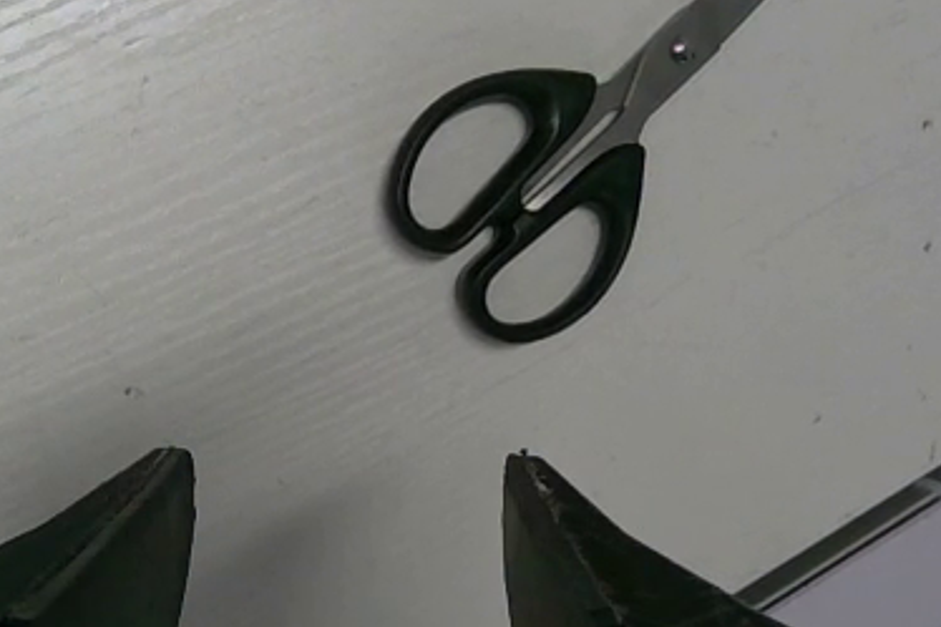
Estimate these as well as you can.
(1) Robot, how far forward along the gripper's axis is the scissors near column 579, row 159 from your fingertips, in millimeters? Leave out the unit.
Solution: 112
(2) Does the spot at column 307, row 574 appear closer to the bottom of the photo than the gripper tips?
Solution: yep
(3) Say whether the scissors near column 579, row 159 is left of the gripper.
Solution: nope
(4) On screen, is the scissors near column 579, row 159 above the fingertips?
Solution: yep
